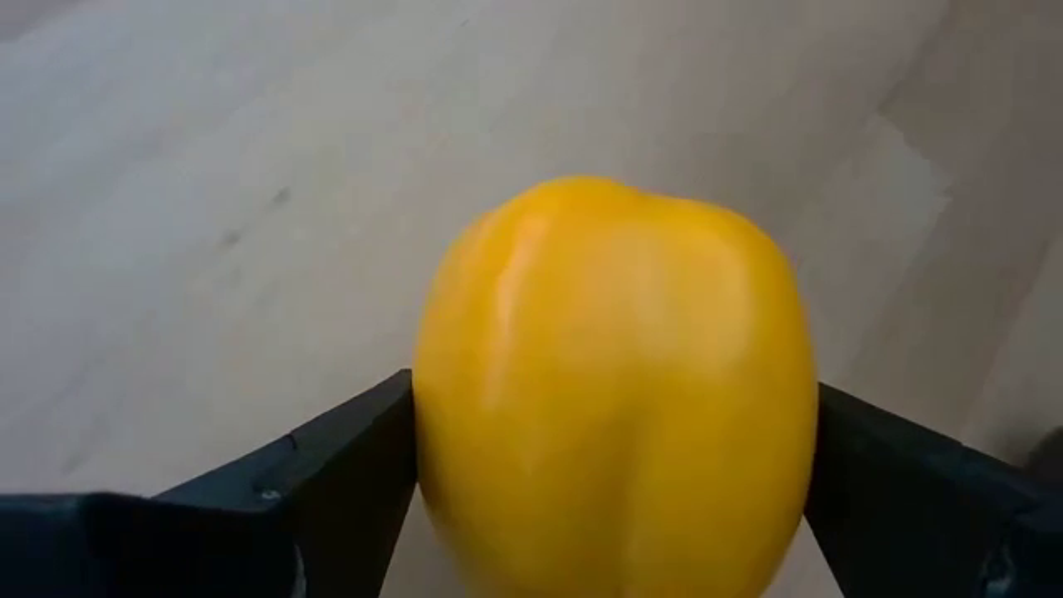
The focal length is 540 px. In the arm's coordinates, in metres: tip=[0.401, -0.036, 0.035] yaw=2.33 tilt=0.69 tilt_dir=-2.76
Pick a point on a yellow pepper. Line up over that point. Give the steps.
Yellow pepper: pixel (615, 391)
Where the gripper would land: (585, 398)
Error right in the picture ≈ -0.009 m (measured in the arm's xy plane; from this camera angle, the point appears right of the landing spot)
Error up in the picture ≈ -0.002 m
Picture right, in the arm's axes = (cos(yaw), sin(yaw)) = (cos(2.33), sin(2.33)) = (-0.688, 0.725)
Picture up, in the arm's axes = (-sin(yaw), cos(yaw)) = (-0.725, -0.688)
Move = error right · picture right + error up · picture up = -0.009 · (-0.688, 0.725) + (-0.002) · (-0.725, -0.688) = (0.008, -0.005) m
Target = tip + move = (0.401, -0.036) + (0.008, -0.005) = (0.409, -0.041) m
Length of the move = √(0.008² + (-0.005)²) = 0.009 m
Lined up before moving (within 0.02 m)? 0.009 < 0.02, so yes
